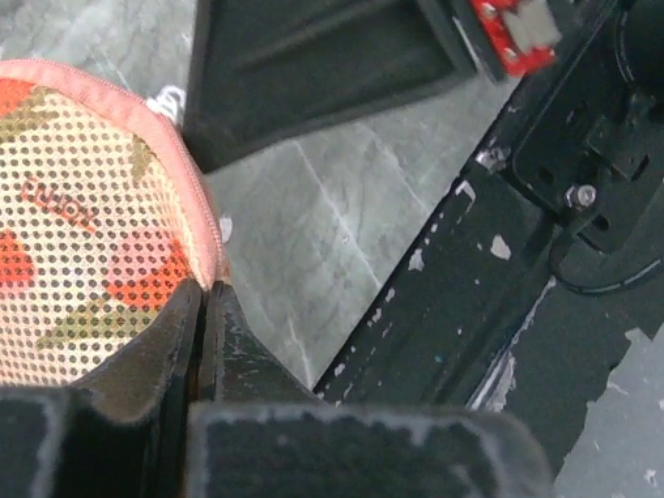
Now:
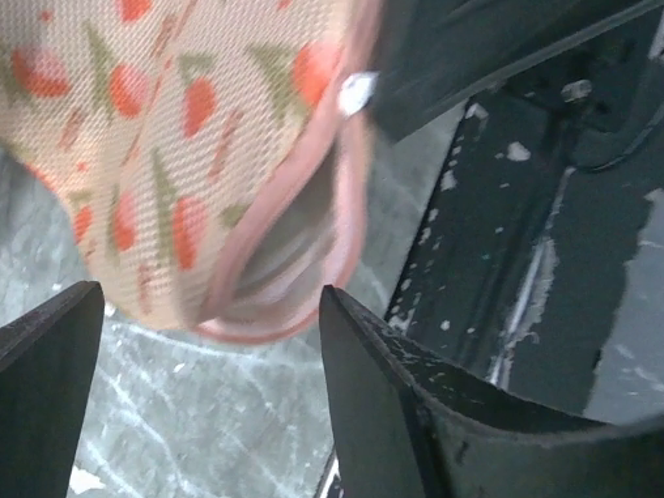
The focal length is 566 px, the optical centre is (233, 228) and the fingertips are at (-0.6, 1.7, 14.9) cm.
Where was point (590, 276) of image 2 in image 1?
[545, 410]
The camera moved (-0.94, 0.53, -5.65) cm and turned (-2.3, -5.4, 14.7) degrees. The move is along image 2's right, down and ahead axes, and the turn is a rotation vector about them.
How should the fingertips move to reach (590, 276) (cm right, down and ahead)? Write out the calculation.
In image 1: (545, 410)
Lens distortion: small
Corrected for the turn = (545, 410) rotated by (2.3, 5.4, -14.7) degrees = (651, 300)
Parallax in x = 651 − 590 = 61 px
Pixels from centre = 651 − 233 = 418 px
Depth = (focal length × move right − pixels from centre × move ahead) / parallax = (566 × (-0.94) − 418 × (-5.65)) / 61 = (-532.04 − (-2361.7)) / 61 = 1829.66 / 61 = 30.0 cm
Right of the camera ≈ 19.1 cm
Down from the camera ≈ 2.6 cm
Offset = (right, down, depth) − fingertips = (19.1, 2.6, 30.0) − (-0.6, 1.7, 14.9) = (19.7, 0.9, 15.1) cm
Between the fingers? no
